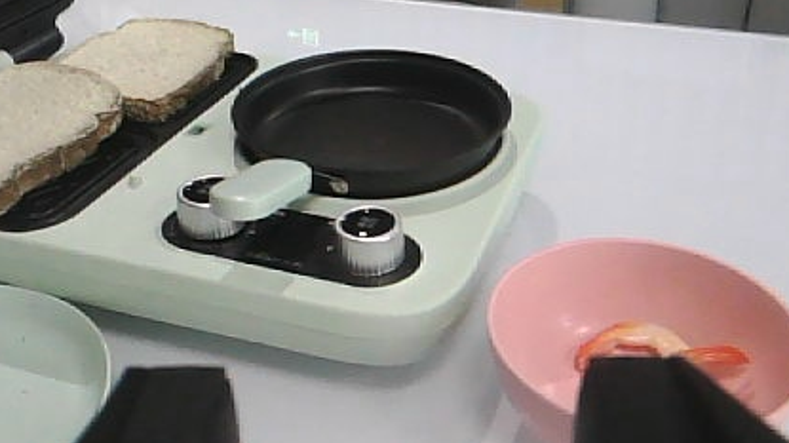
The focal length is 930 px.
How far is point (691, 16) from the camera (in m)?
1.30
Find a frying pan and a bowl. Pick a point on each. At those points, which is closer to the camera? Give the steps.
Frying pan: pixel (383, 124), depth ≈ 57.8 cm
Bowl: pixel (573, 289), depth ≈ 45.3 cm
Compare the depths: 45.3 < 57.8
Answer: bowl
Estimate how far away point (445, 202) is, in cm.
48.8
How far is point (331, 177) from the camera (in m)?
0.49
